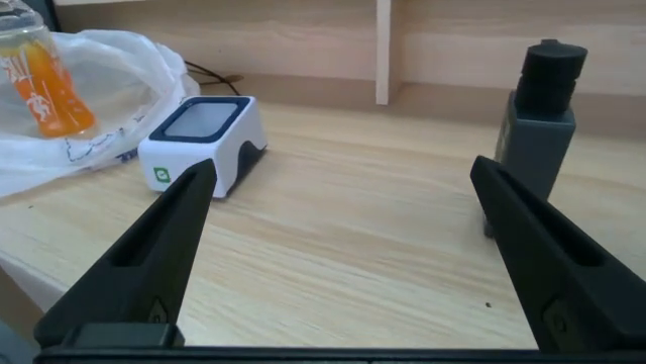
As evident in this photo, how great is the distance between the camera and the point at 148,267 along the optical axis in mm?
74

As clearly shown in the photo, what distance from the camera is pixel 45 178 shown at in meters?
0.37

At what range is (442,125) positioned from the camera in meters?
0.41

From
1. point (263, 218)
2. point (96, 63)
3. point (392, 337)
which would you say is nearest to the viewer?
point (392, 337)

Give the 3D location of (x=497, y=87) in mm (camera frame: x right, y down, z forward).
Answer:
(257, -142, 480)

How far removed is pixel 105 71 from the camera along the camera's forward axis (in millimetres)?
535

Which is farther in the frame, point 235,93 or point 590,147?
point 235,93

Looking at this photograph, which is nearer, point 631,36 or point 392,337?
point 392,337

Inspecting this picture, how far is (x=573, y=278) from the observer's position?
0.07 metres

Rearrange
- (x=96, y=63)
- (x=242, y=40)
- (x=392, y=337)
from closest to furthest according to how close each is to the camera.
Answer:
(x=392, y=337)
(x=96, y=63)
(x=242, y=40)

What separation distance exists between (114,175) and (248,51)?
1.243 feet

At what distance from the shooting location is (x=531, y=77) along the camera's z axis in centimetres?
20.3

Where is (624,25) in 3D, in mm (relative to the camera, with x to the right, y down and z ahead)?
(354, -186, 383)

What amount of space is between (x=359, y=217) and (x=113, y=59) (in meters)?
0.49

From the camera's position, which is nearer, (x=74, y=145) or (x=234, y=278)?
(x=234, y=278)

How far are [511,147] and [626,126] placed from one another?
0.873 ft

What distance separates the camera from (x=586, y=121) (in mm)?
380

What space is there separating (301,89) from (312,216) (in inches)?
13.13

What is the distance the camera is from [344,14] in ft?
1.73

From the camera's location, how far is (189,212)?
3.76 inches

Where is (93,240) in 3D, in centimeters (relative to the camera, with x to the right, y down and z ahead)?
(-21.4, 5.2, 30.6)

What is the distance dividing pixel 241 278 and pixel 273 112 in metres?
0.31

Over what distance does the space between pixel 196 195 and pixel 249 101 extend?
282 millimetres
